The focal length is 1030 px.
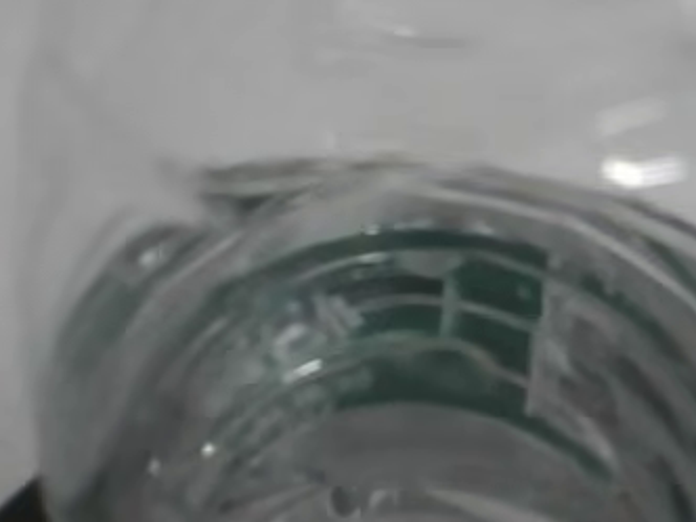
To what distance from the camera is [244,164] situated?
265 mm

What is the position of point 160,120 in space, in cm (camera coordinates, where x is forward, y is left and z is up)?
(28.1, 5.1, 3.8)

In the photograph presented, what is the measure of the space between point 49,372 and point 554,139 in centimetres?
14.8

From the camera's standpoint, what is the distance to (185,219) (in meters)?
0.24

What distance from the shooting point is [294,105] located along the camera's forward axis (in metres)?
0.29

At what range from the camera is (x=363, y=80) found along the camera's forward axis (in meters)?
0.30

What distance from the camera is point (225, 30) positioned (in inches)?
12.80

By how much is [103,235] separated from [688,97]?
17.5cm

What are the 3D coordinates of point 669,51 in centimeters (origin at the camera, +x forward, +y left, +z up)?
(32.5, -10.4, 6.8)

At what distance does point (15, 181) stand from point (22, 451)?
0.288 ft

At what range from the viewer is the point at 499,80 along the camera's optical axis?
30.7 cm

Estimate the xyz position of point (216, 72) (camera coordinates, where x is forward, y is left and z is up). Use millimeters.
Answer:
(305, 39, 56)

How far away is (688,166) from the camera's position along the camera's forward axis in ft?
0.90

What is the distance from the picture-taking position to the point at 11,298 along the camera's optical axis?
222mm

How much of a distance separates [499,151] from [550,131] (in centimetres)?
2.1

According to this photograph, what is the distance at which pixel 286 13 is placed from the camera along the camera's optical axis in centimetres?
33.7
